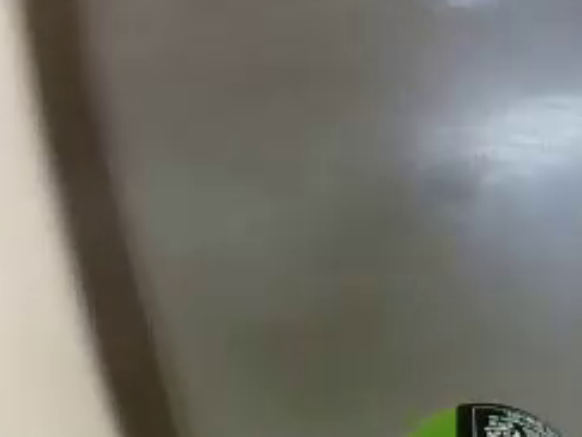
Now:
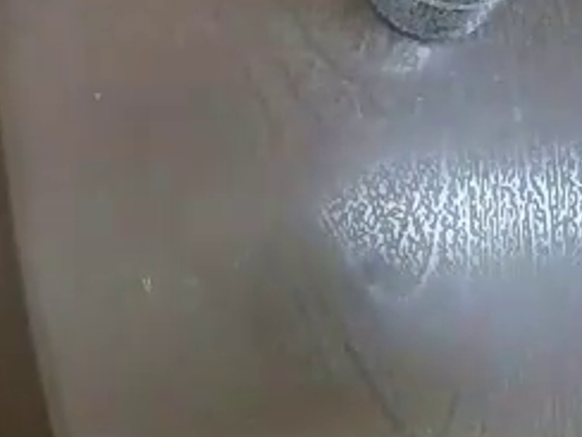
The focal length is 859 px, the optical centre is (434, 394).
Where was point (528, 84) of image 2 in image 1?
[575, 9]
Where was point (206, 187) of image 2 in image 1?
[286, 124]
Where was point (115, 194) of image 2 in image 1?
[204, 137]
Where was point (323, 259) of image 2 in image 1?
[398, 181]
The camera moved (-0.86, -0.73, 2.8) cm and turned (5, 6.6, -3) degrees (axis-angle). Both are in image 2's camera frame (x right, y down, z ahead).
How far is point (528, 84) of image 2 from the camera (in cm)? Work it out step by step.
Match in image 1: (575, 9)
Lens distortion: too large to triangulate
Estimated depth ≈ 29.6 cm
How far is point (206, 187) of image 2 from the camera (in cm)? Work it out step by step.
Match in image 1: (286, 124)
Lens distortion: too large to triangulate
Estimated depth ≈ 28.9 cm
